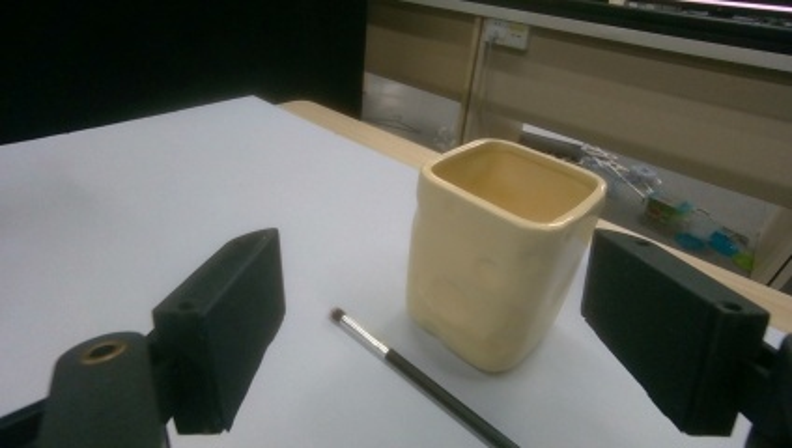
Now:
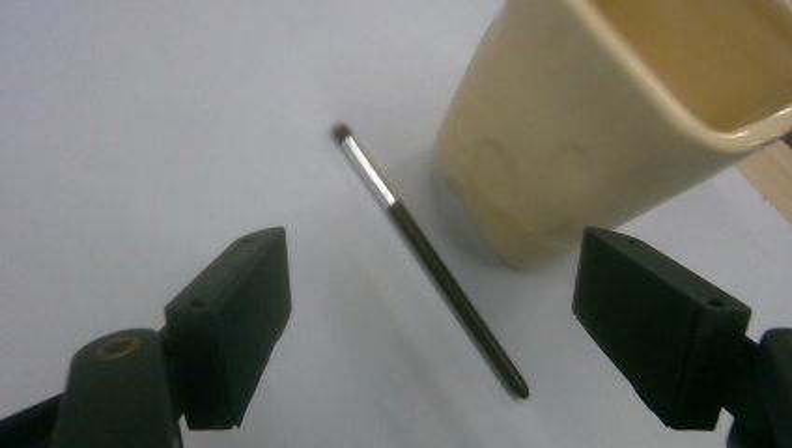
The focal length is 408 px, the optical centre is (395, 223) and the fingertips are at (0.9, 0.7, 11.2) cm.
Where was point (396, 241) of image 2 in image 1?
[398, 379]
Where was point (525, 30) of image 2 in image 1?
[431, 208]
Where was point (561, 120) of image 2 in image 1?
[469, 247]
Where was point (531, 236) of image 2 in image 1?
[491, 339]
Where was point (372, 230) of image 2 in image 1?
[376, 375]
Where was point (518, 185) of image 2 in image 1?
[466, 300]
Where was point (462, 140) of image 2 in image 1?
[422, 291]
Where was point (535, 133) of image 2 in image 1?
[460, 260]
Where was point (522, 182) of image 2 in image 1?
[467, 296]
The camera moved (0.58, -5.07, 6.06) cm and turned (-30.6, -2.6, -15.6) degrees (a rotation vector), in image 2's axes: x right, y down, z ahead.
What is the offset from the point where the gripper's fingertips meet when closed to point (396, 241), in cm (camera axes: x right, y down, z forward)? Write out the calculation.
Same point in image 1: (398, 379)
Lens distortion: small
With the camera's turn undone = (398, 379) rotated by (30.6, 2.6, 15.6) degrees = (405, 154)
Parallax in y = 154 - 241 = -87 px
Pixels from centre = 154 - 223 = -69 px
Depth = (focal length × move down - pixels from centre × move ahead) / parallax = (408 × (-5.07) - (-69) × 6.06) / (-87) = (-2068.56 - (-418.14)) / (-87) = -1650.42 / (-87) = 19.0 cm
Right of the camera = (x - centre x) × depth / focal length = (396 - 395) × 19.0 / 408 = 0.0 cm
Down from the camera = (y - centre y) × depth / focal length = (241 - 223) × 19.0 / 408 = 0.8 cm
From the fingertips = (right, down, depth) - fingertips = (0.0, 0.8, 19.0) - (0.9, 0.7, 11.2) = (-0.9, 0.1, 7.8) cm
Between the fingers? no
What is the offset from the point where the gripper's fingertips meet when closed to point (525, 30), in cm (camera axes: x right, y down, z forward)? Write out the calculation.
Same point in image 1: (431, 208)
Lens distortion: small
With the camera's turn undone = (431, 208) rotated by (30.6, 2.6, 15.6) degrees = (495, -20)
Parallax in y = -20 - 30 = -50 px
Pixels from centre = -20 - 223 = -243 px
Depth = (focal length × move down - pixels from centre × move ahead) / parallax = (408 × (-5.07) - (-243) × 6.06) / (-50) = (-2068.56 - (-1472.58)) / (-50) = -595.98 / (-50) = 11.9 cm
Right of the camera = (x - centre x) × depth / focal length = (525 - 395) × 11.9 / 408 = 3.8 cm
Down from the camera = (y - centre y) × depth / focal length = (30 - 223) × 11.9 / 408 = -5.6 cm
From the fingertips = (right, down, depth) - fingertips = (3.8, -5.6, 11.9) - (0.9, 0.7, 11.2) = (2.9, -6.3, 0.7) cm
Between the fingers? no
